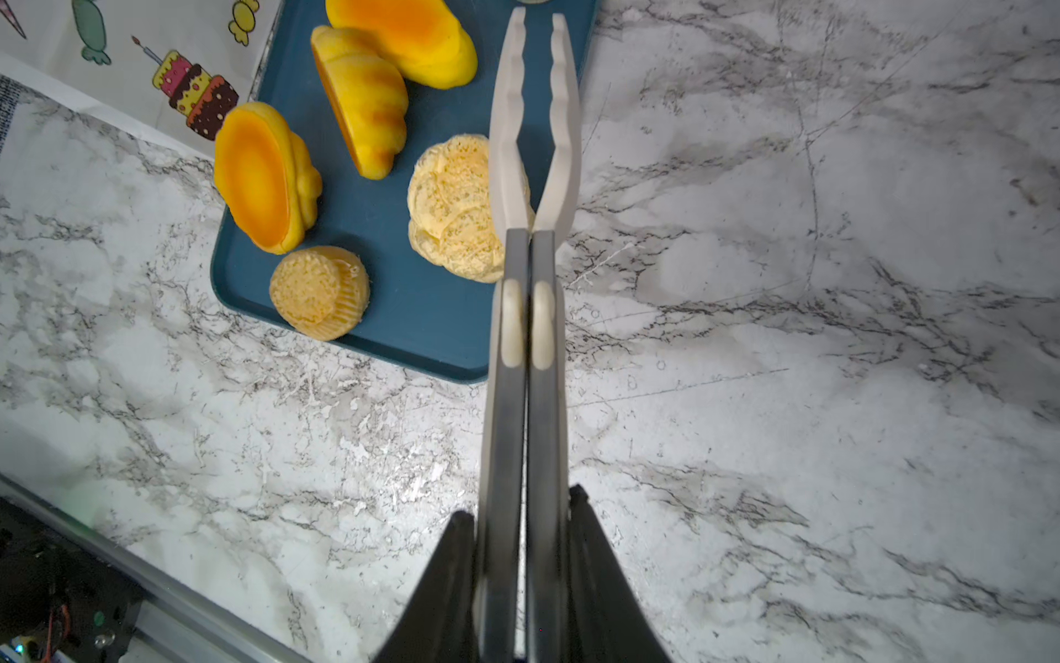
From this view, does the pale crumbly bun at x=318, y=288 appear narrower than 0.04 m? no
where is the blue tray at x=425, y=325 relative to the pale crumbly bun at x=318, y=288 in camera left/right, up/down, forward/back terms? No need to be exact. 0.07 m right, 0.02 m down, 0.02 m forward
